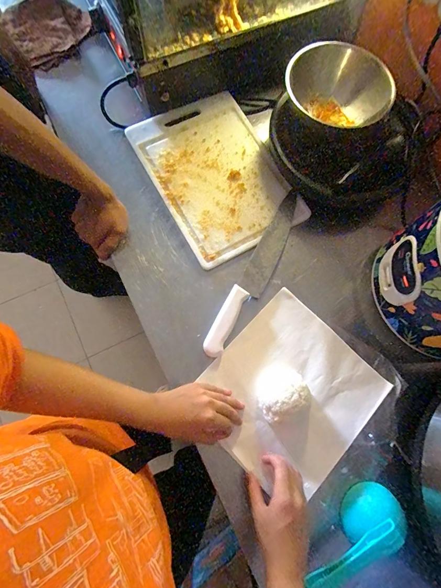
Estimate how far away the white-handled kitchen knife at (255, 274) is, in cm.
54.9
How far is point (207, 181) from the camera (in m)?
0.59
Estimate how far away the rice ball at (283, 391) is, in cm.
48.7
